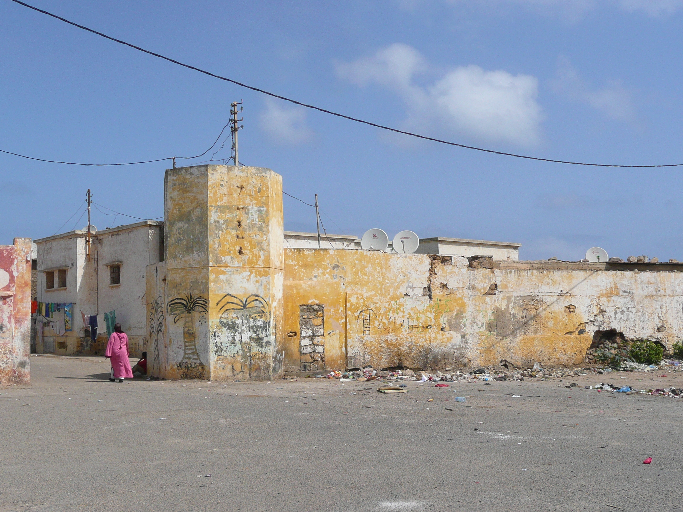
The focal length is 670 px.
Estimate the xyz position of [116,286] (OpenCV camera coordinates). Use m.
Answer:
(-8.54, 1.16, 25.54)

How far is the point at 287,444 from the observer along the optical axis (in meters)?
6.91

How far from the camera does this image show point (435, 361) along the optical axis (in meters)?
15.3

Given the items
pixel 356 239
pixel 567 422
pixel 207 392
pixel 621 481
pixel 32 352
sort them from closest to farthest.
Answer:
pixel 621 481, pixel 567 422, pixel 207 392, pixel 32 352, pixel 356 239

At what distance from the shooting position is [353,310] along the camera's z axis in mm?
14788

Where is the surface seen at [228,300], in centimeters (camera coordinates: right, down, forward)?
(-226, 90, 1344)

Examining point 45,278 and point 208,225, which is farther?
point 45,278

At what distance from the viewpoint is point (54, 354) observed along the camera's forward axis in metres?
27.2

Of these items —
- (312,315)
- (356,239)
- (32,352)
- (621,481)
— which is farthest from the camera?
(356,239)

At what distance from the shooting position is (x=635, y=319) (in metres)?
16.9

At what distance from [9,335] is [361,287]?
7073mm

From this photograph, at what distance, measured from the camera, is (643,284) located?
17.1 meters

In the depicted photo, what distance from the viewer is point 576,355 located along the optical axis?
16.3 meters

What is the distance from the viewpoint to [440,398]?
1094 cm

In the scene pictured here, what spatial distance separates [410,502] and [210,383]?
8.80 meters

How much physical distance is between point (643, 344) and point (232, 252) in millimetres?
10614

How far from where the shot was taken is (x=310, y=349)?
14.5 meters

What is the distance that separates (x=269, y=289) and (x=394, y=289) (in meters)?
3.03

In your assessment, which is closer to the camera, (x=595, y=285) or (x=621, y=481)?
(x=621, y=481)

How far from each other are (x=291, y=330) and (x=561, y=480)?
9.58m

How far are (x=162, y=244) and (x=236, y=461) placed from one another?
18801 mm

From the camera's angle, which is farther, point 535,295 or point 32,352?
point 32,352

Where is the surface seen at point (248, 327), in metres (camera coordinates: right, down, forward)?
(-1.86, 1.44, 13.49)
